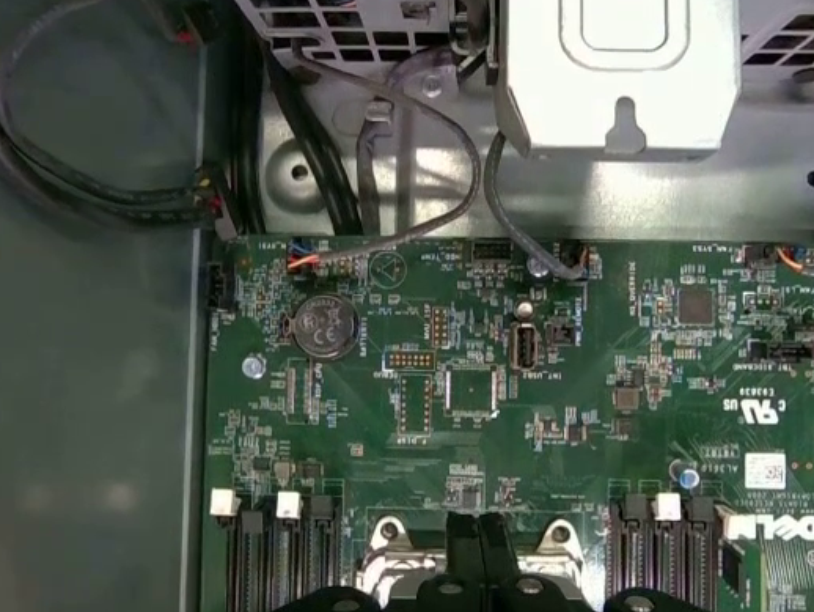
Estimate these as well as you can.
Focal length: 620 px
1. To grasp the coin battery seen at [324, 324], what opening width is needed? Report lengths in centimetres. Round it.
About 2 centimetres, judging by the image.
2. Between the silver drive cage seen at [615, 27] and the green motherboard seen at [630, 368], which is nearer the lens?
The silver drive cage.
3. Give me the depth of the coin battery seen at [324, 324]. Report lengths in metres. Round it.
It's roughly 0.20 metres from the lens.
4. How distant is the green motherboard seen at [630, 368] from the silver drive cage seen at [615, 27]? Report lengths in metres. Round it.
The distance is about 0.12 metres.
